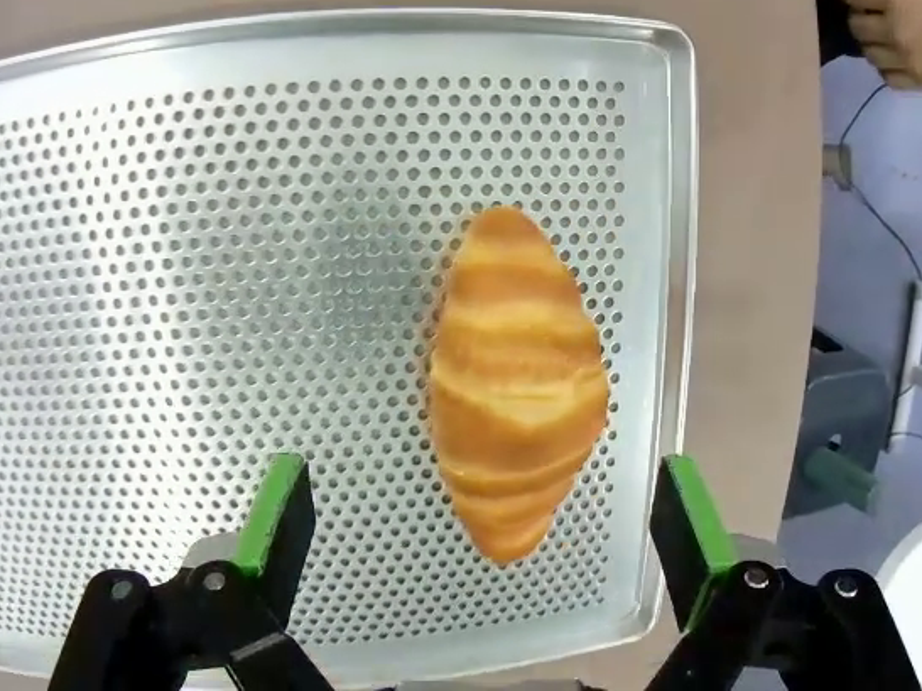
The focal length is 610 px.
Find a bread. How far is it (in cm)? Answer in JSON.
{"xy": [514, 377], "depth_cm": 20.5}
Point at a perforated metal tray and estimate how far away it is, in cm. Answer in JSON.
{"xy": [144, 304], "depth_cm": 21.7}
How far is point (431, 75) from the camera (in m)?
0.222
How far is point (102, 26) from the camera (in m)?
0.192
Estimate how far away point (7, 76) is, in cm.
18.3
